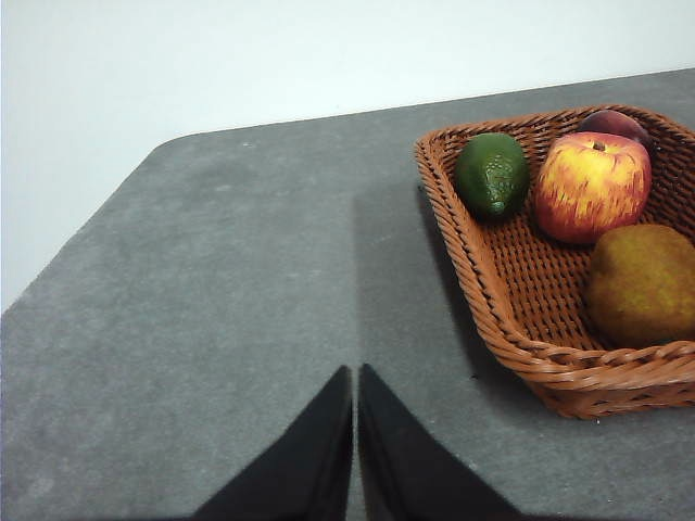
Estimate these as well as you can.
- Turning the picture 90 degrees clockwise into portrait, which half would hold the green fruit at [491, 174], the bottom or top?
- bottom
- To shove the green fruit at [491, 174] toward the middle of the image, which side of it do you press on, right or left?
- right
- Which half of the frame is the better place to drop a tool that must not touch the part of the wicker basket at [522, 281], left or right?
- left
